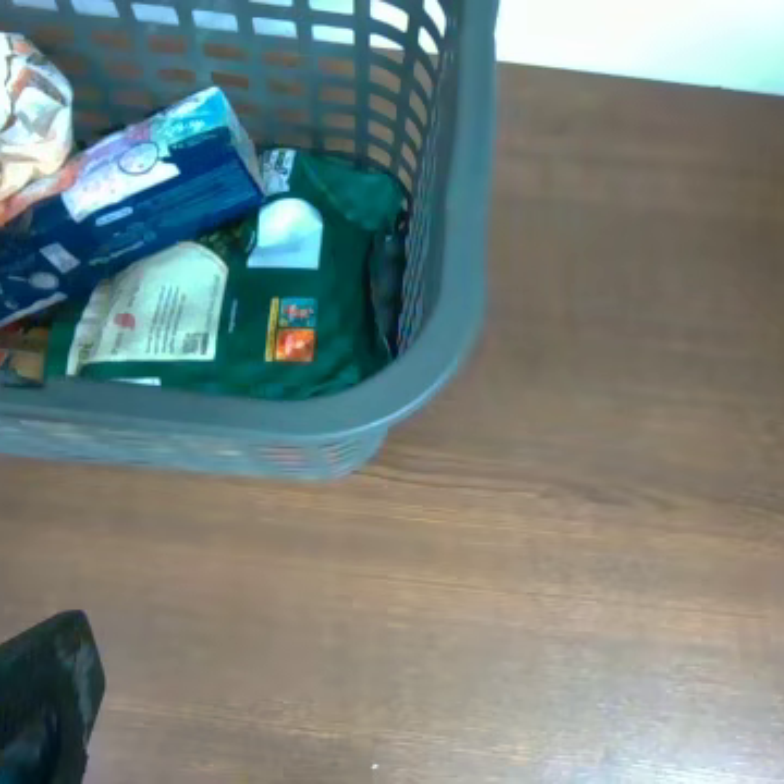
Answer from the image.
> sideways offset the green pouch vs gripper
No need to be exact.
Approximately 13 cm left.
> How far does the TCP still need to travel forward to reach the level of the green pouch? No need to be exact.
Looks like 34 cm.
